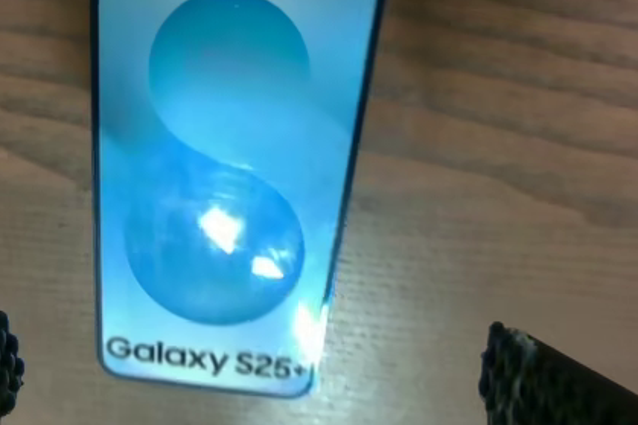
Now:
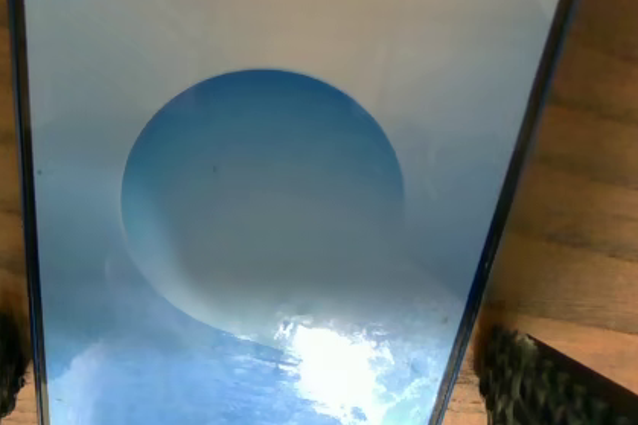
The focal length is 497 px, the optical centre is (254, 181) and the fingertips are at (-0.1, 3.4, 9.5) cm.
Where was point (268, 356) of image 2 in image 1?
[234, 175]
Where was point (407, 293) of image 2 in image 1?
[312, 130]
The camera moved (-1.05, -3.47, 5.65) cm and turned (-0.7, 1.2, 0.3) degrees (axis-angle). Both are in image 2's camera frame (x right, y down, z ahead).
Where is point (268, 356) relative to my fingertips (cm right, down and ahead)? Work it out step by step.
Same point in image 1: (234, 175)
Lens distortion: small
Without the rotation = (234, 175) rotated by (0.7, -1.2, -0.3) degrees = (224, 169)
Shift in y = 169 - 356 = -187 px
Pixels from centre = 169 - 181 = -12 px
Depth = (focal length * move down - pixels from centre * move ahead) / shift = (497 * (-3.47) - (-12) * 5.65) / (-187) = (-1724.59 - (-67.8)) / (-187) = -1656.79 / (-187) = 8.9 cm
Right of the camera = (x - centre x) * depth / focal length = (268 - 254) * 8.9 / 497 = 0.3 cm
Down from the camera = (y - centre y) * depth / focal length = (356 - 181) * 8.9 / 497 = 3.1 cm
Offset = (right, down, depth) - fingertips = (0.3, 3.1, 8.9) - (-0.1, 3.4, 9.5) = (0.4, -0.3, -0.6) cm
Between the fingers? yes
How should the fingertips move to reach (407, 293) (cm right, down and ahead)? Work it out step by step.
Same point in image 1: (312, 130)
Lens distortion: small
Without the rotation = (312, 130) rotated by (0.7, -1.2, -0.3) degrees = (301, 124)
Shift in y = 124 - 293 = -169 px
Pixels from centre = 124 - 181 = -57 px
Depth = (focal length * move down - pixels from centre * move ahead) / shift = (497 * (-3.47) - (-57) * 5.65) / (-169) = (-1724.59 - (-322.05)) / (-169) = -1402.54 / (-169) = 8.3 cm
Right of the camera = (x - centre x) * depth / focal length = (407 - 254) * 8.3 / 497 = 2.6 cm
Down from the camera = (y - centre y) * depth / focal length = (293 - 181) * 8.3 / 497 = 1.9 cm
Offset = (right, down, depth) - fingertips = (2.6, 1.9, 8.3) - (-0.1, 3.4, 9.5) = (2.7, -1.5, -1.2) cm
Between the fingers? no
